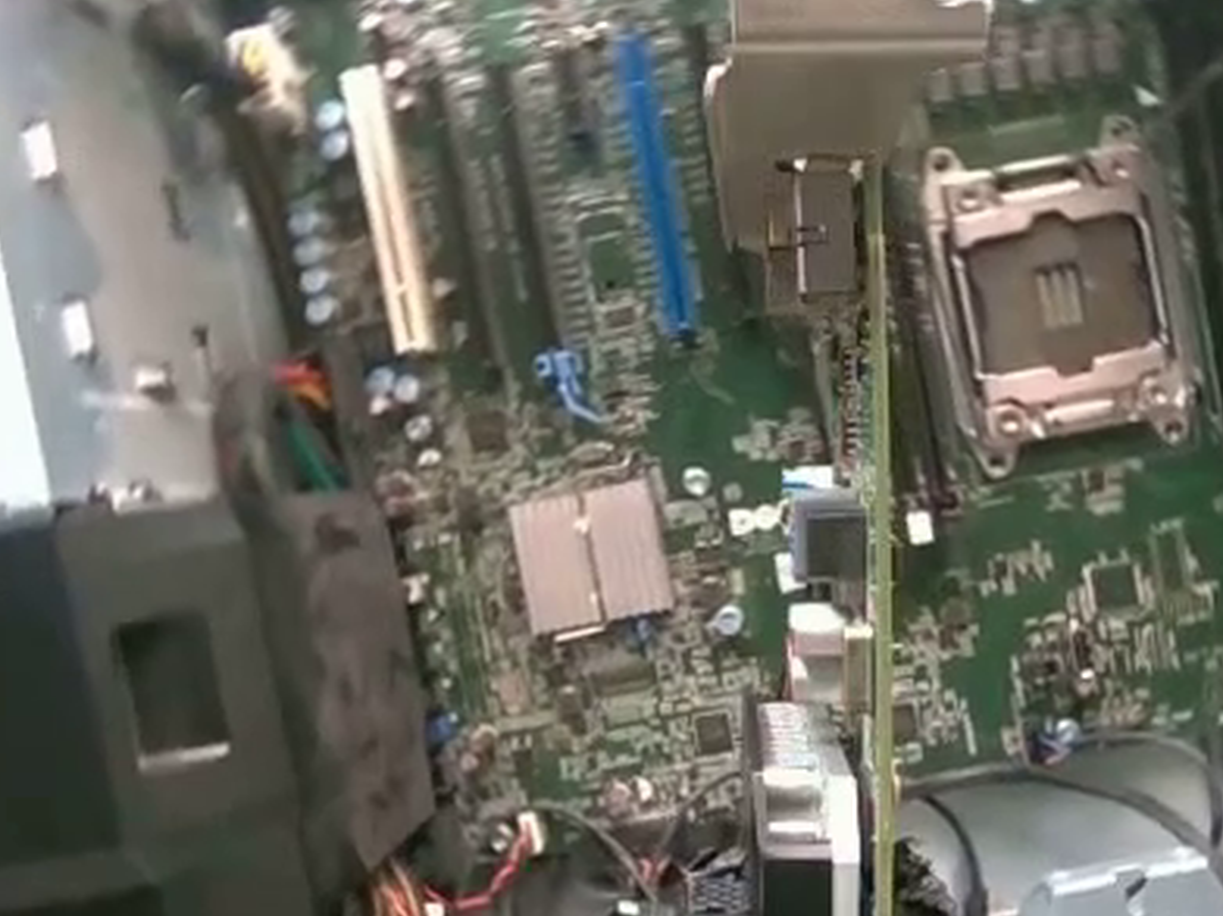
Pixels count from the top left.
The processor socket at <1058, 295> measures 2.9 inches across.
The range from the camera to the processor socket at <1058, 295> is 15.0 inches.
